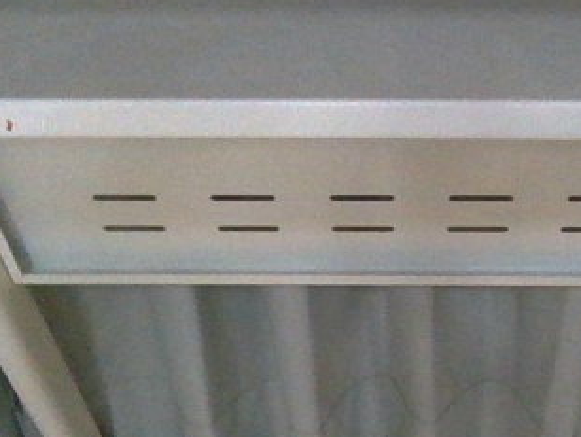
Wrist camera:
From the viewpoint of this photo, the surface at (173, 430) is 80.1 cm away.
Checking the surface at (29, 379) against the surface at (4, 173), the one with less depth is the surface at (4, 173).
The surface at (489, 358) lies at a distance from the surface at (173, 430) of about 34.0 cm.
